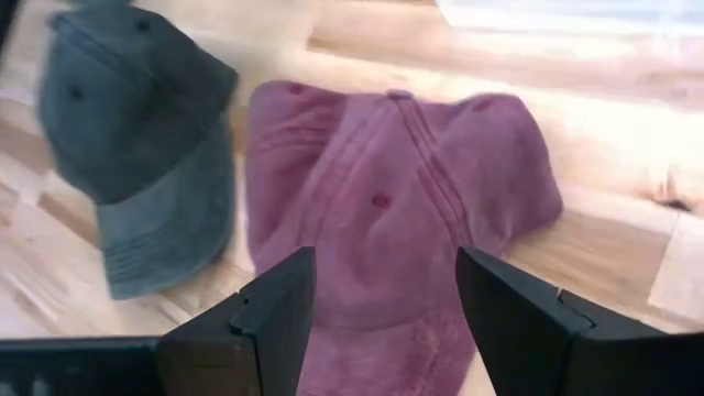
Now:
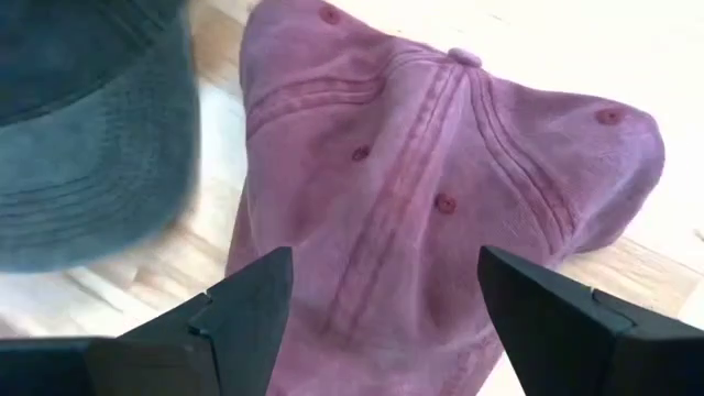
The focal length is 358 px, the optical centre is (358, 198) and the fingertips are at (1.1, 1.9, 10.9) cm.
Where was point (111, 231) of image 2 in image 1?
[178, 263]
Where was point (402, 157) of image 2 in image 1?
[331, 167]
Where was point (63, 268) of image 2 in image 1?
[149, 292]
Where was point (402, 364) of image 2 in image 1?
[356, 333]
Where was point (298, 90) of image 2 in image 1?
[271, 138]
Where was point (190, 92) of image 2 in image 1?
[228, 164]
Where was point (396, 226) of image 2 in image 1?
[325, 214]
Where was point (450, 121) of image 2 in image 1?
[376, 138]
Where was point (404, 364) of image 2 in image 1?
[357, 333]
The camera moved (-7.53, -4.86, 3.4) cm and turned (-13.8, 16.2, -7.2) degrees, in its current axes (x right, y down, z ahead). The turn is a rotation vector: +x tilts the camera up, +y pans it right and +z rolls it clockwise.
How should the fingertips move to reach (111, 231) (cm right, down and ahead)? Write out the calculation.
In image 1: (178, 263)
Lens distortion: small
Corrected for the turn = (178, 263) rotated by (13.8, -16.2, 7.2) degrees = (25, 145)
Disparity in x = 25 - 111 = -86 px
Pixels from centre = 25 - 358 = -333 px
Depth = (focal length * move right - pixels from centre * move ahead) / disparity = (358 * (-7.53) - (-333) * 3.4) / (-86) = (-2695.74 - (-1132.2)) / (-86) = -1563.54 / (-86) = 18.2 cm
Right of the camera ≈ -12.7 cm
Down from the camera ≈ 1.7 cm
Offset = (right, down, depth) - fingertips = (-12.7, 1.7, 18.2) - (1.1, 1.9, 10.9) = (-13.8, -0.2, 7.3) cm
Between the fingers? no
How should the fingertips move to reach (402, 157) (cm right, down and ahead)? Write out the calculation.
In image 1: (331, 167)
Lens distortion: small
Corrected for the turn = (331, 167) rotated by (13.8, -16.2, 7.2) degrees = (230, 60)
Disparity in x = 230 - 402 = -172 px
Pixels from centre = 230 - 358 = -128 px
Depth = (focal length * move right - pixels from centre * move ahead) / disparity = (358 * (-7.53) - (-128) * 3.4) / (-172) = (-2695.74 - (-435.2)) / (-172) = -2260.54 / (-172) = 13.1 cm
Right of the camera = (x - centre x) * depth / focal length = (402 - 358) * 13.1 / 358 = 1.6 cm
Down from the camera = (y - centre y) * depth / focal length = (157 - 198) * 13.1 / 358 = -1.5 cm
Offset = (right, down, depth) - fingertips = (1.6, -1.5, 13.1) - (1.1, 1.9, 10.9) = (0.5, -3.4, 2.2) cm
Between the fingers? no
